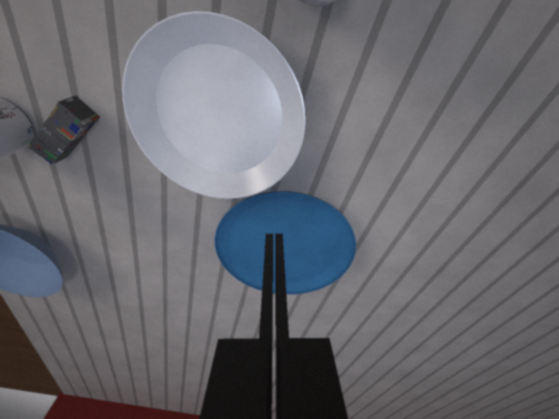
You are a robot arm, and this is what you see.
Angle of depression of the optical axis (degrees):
54
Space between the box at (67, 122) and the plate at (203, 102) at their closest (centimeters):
4
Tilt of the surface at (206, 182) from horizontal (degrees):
41
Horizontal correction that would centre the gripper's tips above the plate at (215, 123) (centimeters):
7
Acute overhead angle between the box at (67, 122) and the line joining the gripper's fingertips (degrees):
39
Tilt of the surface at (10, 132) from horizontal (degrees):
90
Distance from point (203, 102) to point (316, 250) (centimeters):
22
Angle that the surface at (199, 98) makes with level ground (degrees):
0
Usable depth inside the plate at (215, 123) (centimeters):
2
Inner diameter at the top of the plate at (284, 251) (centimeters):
18
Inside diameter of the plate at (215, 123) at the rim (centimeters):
16
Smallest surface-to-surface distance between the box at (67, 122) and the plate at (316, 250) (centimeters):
16
